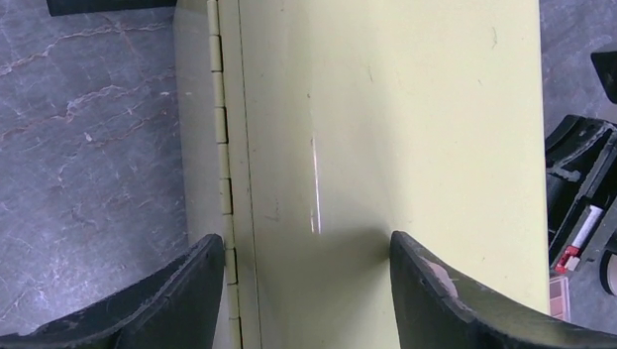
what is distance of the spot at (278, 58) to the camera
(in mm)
It's about 136 millimetres away.
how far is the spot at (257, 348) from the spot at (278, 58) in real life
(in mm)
Around 97 millimetres, point to point.
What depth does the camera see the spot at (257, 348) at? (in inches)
That's 5.7 inches.
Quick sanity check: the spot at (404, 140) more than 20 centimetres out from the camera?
no
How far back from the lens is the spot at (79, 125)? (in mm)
Close to 288 millimetres.
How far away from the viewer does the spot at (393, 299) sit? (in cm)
Around 13.8 centimetres.
